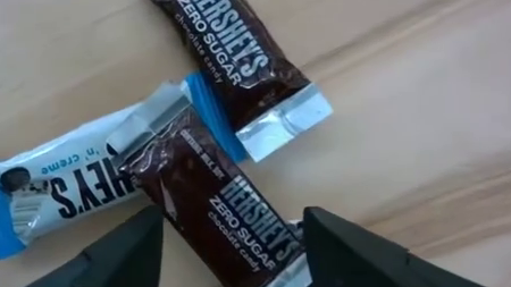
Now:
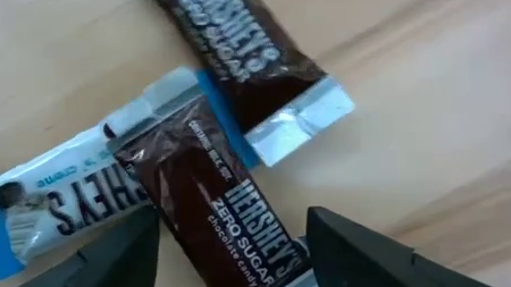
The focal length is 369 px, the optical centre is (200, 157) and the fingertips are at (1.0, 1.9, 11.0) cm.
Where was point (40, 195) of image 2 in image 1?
[44, 181]
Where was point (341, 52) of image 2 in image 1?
[322, 62]
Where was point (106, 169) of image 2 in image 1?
[107, 159]
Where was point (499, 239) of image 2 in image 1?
[451, 232]
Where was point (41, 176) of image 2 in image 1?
[45, 163]
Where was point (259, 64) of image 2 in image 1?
[250, 69]
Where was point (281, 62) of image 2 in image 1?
[269, 69]
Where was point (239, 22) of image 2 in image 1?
[234, 30]
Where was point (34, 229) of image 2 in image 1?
[37, 212]
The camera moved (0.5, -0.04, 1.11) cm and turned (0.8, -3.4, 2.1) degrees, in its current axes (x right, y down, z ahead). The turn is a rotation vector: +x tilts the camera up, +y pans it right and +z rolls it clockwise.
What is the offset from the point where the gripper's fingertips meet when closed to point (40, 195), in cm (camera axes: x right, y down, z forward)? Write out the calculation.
Match in image 1: (44, 181)
Lens distortion: small
With the camera's turn undone = (44, 181) rotated by (-0.8, 3.4, -2.1) degrees = (70, 191)
Disparity in x = 70 - 40 = 30 px
Pixels from centre = 70 - 200 = -130 px
Depth = (focal length * move right - pixels from centre * move ahead) / disparity = (369 * 0.5 - (-130) * 1.11) / 30 = (184.5 - (-144.3)) / 30 = 328.8 / 30 = 11.0 cm
Right of the camera = (x - centre x) * depth / focal length = (40 - 200) * 11.0 / 369 = -4.8 cm
Down from the camera = (y - centre y) * depth / focal length = (195 - 157) * 11.0 / 369 = 1.1 cm
From the fingertips = (right, down, depth) - fingertips = (-4.8, 1.1, 11.0) - (1.0, 1.9, 11.0) = (-5.8, -0.8, 0.0) cm
Between the fingers? no
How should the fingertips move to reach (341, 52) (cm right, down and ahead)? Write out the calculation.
Match in image 1: (322, 62)
Lens distortion: small
With the camera's turn undone = (322, 62) rotated by (-0.8, 3.4, -2.1) degrees = (343, 61)
Disparity in y = 61 - 52 = 9 px, too small to triangulate
Depth ≈ 11.3 cm
Right of the camera = (x - centre x) * depth / focal length = (341 - 200) * 11.3 / 369 = 4.3 cm
Down from the camera = (y - centre y) * depth / focal length = (52 - 157) * 11.3 / 369 = -3.2 cm
From the fingertips = (right, down, depth) - fingertips = (4.3, -3.2, 11.3) - (1.0, 1.9, 11.0) = (3.3, -5.1, 0.3) cm
Between the fingers? no
